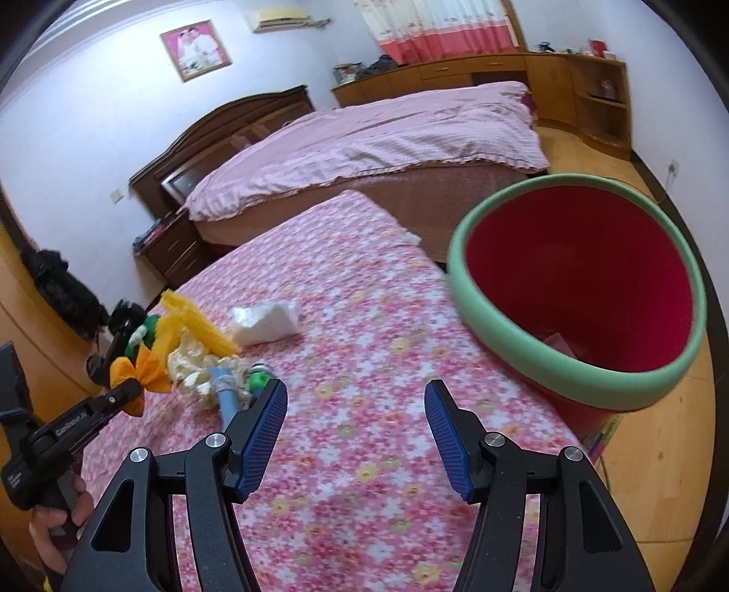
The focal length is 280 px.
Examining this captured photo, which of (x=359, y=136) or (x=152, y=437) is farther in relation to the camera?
(x=359, y=136)

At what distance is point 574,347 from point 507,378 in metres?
0.29

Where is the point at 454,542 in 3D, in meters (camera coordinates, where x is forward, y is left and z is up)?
(0.096, -0.046, -0.111)

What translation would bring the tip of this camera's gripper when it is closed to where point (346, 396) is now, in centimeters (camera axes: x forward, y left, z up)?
(5.3, 0.9, -2.0)

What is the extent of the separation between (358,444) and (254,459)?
9.3 cm

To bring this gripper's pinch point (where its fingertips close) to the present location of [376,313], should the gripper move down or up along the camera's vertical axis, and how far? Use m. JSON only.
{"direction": "up", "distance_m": 0.035}

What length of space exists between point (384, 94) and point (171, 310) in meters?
3.36

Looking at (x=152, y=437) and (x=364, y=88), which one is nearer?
(x=152, y=437)

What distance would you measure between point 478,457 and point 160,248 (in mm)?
1981

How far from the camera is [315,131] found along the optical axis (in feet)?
5.51

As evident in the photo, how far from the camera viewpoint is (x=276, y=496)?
146 millimetres

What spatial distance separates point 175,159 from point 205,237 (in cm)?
78.4

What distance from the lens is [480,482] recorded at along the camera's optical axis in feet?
0.20

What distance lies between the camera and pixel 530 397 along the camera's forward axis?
133mm

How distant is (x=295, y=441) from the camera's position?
170 millimetres

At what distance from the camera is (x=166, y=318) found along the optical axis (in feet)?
0.91

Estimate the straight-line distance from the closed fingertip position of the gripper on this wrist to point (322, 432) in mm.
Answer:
62

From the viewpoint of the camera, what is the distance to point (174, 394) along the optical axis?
0.25 m

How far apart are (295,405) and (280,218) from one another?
1088 mm

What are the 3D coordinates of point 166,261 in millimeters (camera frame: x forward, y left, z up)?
(1528, 1256, 333)

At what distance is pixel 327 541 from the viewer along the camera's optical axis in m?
0.12

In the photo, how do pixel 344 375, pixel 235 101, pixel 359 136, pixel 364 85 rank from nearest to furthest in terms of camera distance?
pixel 344 375, pixel 359 136, pixel 235 101, pixel 364 85

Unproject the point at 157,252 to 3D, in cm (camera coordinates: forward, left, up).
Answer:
(146.5, 130.1, 38.8)

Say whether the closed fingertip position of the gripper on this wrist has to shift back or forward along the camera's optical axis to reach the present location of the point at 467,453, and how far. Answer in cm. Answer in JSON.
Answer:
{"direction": "back", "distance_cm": 6.0}

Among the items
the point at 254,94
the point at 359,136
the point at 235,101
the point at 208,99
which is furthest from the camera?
the point at 254,94

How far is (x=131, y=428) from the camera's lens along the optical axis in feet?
0.79

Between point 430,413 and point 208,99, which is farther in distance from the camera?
point 208,99
